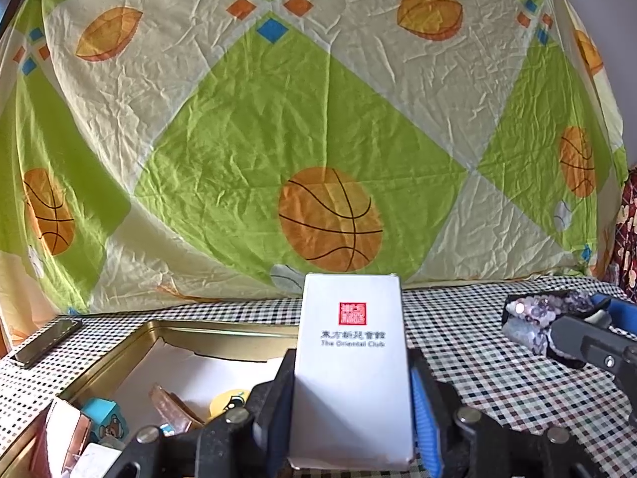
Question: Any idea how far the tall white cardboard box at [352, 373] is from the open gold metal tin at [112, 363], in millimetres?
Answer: 258 mm.

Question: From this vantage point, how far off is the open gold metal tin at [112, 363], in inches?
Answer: 8.5 in.

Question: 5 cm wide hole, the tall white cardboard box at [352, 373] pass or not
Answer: Yes.

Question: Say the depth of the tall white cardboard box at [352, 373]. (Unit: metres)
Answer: 0.101 m.

